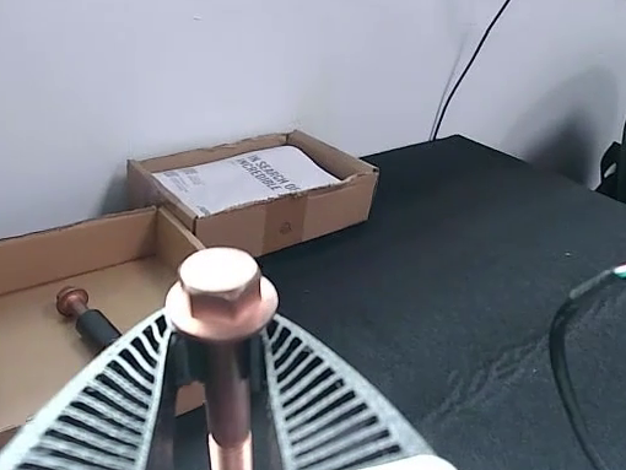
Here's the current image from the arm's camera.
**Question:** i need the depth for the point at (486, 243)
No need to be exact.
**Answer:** 62 centimeters

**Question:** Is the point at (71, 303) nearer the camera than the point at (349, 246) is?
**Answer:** Yes

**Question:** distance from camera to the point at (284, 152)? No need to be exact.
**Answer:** 60 centimeters

